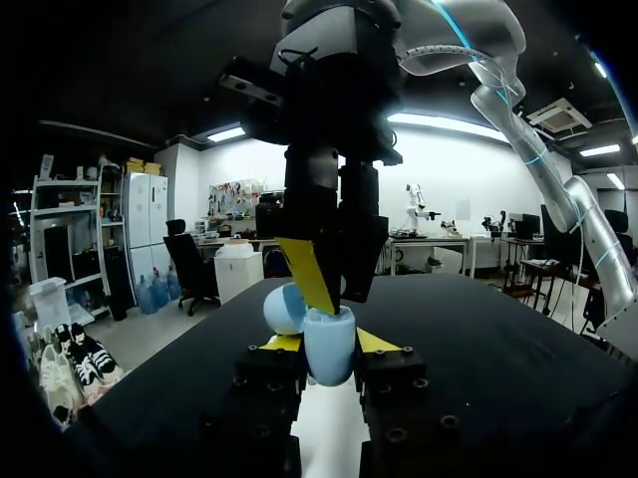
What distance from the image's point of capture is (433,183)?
284.2 cm

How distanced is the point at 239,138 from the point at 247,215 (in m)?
1.443

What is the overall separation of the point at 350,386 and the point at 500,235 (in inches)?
127.69

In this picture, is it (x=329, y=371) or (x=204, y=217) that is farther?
(x=204, y=217)

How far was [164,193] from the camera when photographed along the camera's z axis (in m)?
2.505

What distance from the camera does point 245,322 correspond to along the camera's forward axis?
1.180 ft

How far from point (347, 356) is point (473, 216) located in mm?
3558

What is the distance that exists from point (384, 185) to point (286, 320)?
3.098 m

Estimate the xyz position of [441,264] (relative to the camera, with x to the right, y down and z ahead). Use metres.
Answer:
(1.548, 0.196, 2.755)

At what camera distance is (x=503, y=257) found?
2803 millimetres

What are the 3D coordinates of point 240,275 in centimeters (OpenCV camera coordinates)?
(-97.1, 25.7, 204.4)

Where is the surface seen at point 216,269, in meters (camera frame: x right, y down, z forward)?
(-1.280, 0.204, 2.052)

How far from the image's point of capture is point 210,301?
7.840 ft

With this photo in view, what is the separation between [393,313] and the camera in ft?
1.281

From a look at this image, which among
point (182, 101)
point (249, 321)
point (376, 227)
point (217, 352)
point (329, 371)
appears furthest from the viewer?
point (182, 101)

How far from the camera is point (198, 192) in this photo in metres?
3.233

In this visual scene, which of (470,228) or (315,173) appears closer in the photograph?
(315,173)

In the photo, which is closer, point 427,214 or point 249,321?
point 249,321

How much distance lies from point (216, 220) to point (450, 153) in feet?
13.282

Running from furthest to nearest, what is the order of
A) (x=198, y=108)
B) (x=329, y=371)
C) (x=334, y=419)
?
1. (x=198, y=108)
2. (x=334, y=419)
3. (x=329, y=371)

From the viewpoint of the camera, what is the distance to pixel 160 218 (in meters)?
2.451

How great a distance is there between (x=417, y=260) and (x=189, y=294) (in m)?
3.278

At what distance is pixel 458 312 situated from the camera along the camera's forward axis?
355 mm
